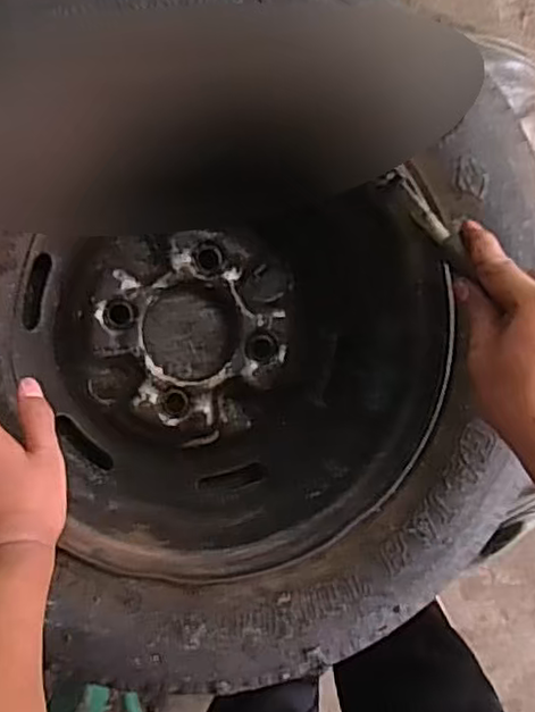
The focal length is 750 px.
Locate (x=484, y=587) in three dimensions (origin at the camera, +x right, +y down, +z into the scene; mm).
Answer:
(356, 391, 1239)

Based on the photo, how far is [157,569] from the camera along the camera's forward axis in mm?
493

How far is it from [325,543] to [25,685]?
0.778ft

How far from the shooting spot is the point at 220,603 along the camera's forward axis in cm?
48.8

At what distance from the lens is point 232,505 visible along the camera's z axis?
55.4cm

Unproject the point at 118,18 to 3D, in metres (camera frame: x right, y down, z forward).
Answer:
(-0.092, -0.199, 0.468)

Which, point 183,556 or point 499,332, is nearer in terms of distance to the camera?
point 499,332

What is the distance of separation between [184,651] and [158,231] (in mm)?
316

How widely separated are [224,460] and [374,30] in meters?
0.32

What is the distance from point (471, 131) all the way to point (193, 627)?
36.4 cm

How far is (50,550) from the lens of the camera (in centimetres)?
43.9

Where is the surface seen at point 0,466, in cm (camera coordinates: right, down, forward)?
(-16.2, 6.8, 43.8)

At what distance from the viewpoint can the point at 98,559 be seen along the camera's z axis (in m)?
0.48

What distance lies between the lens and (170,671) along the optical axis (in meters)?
0.48

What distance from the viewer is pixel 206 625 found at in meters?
0.48

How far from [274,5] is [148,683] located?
1.432ft

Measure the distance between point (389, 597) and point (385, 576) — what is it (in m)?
0.02

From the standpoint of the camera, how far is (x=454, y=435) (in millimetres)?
506

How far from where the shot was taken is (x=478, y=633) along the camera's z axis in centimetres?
122.0
